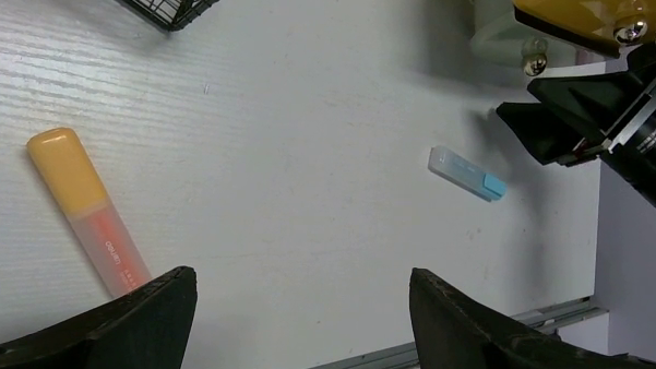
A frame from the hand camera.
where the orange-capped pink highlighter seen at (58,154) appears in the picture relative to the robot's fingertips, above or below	above
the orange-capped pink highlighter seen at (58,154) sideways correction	left: 13 centimeters
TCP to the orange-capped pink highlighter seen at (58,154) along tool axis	8 centimeters
